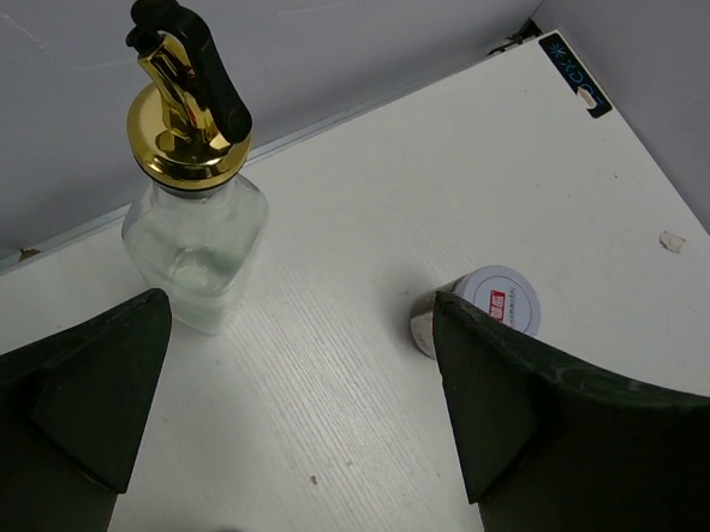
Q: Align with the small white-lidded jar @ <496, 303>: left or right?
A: right
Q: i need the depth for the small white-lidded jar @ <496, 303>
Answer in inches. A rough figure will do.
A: approximately 13 inches
